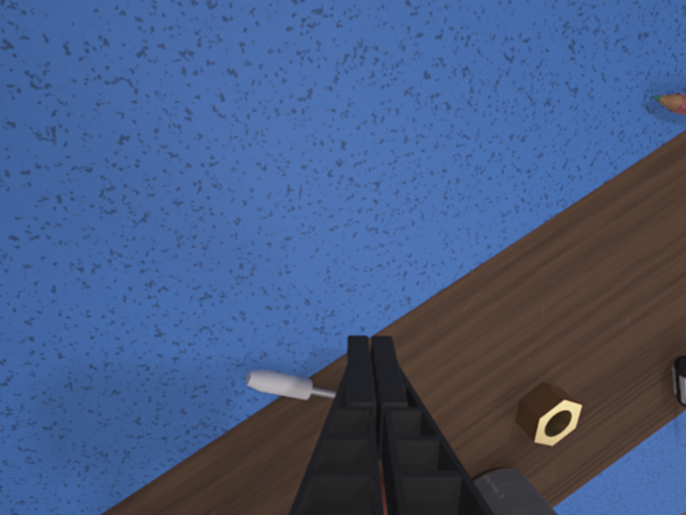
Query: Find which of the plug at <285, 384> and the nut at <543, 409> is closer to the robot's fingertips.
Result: The plug.
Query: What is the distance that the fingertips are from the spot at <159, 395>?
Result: 9.0 centimetres.
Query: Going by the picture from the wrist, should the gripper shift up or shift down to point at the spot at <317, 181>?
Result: Up.
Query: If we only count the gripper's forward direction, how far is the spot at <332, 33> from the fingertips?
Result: 2.2 centimetres.
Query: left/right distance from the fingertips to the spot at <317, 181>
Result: Left by 2.0 centimetres.
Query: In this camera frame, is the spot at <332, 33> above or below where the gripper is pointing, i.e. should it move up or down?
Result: Up.
